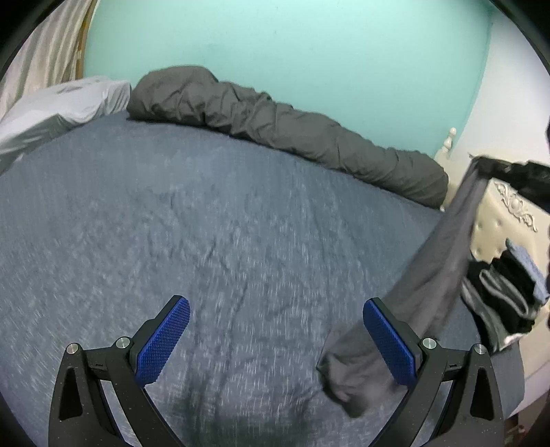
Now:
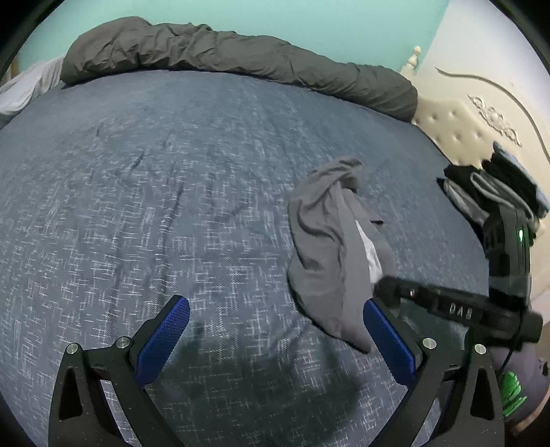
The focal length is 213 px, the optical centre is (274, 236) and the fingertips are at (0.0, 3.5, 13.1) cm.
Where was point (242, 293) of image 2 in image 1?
[280, 366]
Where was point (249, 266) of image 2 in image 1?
[286, 349]
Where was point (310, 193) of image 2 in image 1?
[337, 301]
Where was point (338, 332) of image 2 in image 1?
[345, 396]
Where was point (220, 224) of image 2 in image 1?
[271, 317]
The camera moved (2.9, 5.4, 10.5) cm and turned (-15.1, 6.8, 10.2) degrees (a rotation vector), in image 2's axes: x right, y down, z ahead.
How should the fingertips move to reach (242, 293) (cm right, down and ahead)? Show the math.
Match in image 1: (280, 366)
Lens distortion: too large to triangulate
Depth by eye ~ 17.5 cm
Right of the camera ~ -2.7 cm
Down from the camera ~ 4.9 cm
From the fingertips = (right, down, depth) - fingertips = (-2.7, 4.9, 17.5) - (0.0, 3.5, 13.1) = (-2.7, 1.4, 4.4) cm
Is that point where the fingertips would close? no
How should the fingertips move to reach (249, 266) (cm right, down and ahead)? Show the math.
Match in image 1: (286, 349)
Lens distortion: too large to triangulate
Depth by eye ~ 19.1 cm
Right of the camera = (x - centre x) * depth / focal length = (249 - 274) * 19.1 / 213 = -2.2 cm
Down from the camera = (y - centre y) * depth / focal length = (266 - 236) * 19.1 / 213 = 2.7 cm
From the fingertips = (right, down, depth) - fingertips = (-2.2, 2.7, 19.1) - (0.0, 3.5, 13.1) = (-2.2, -0.8, 6.0) cm
Is that point where the fingertips would close? no
